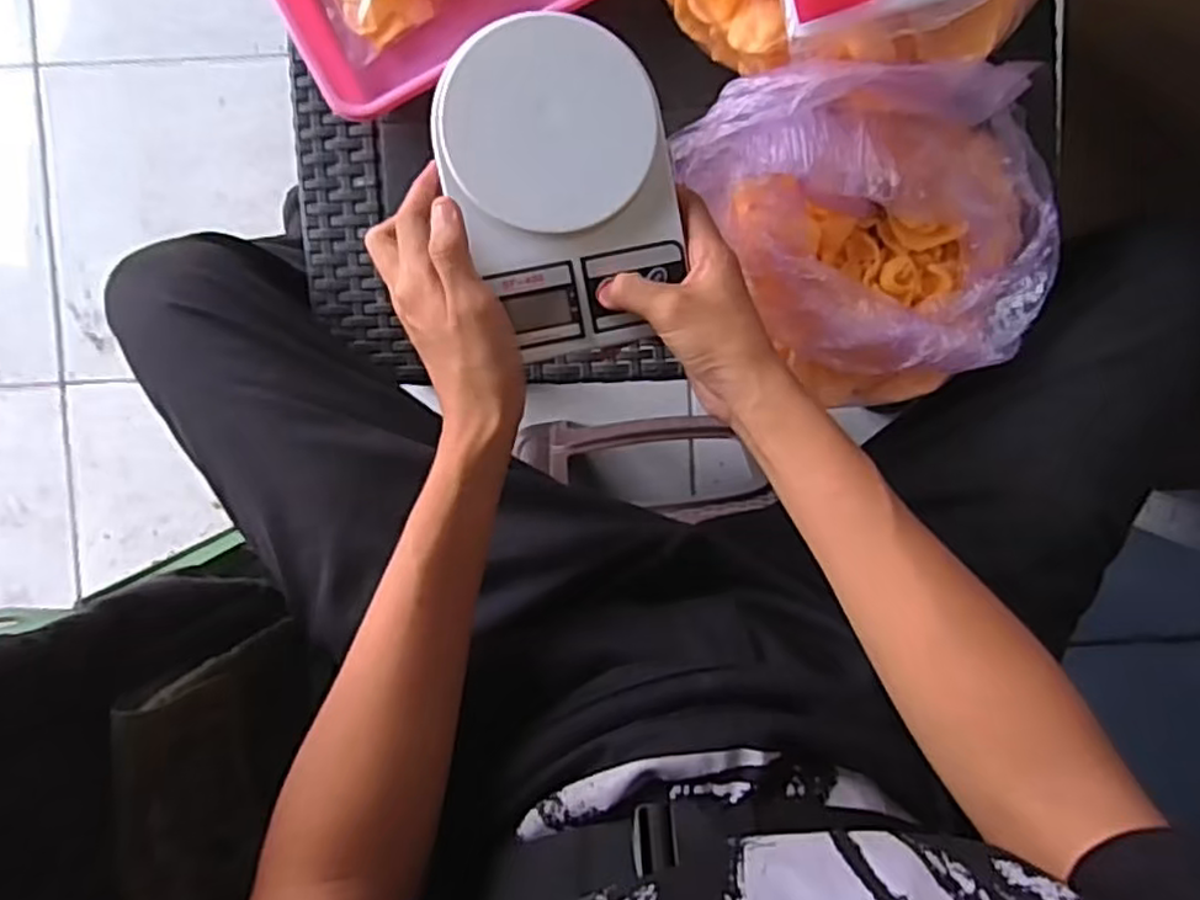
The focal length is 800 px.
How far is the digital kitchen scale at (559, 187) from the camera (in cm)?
44.0
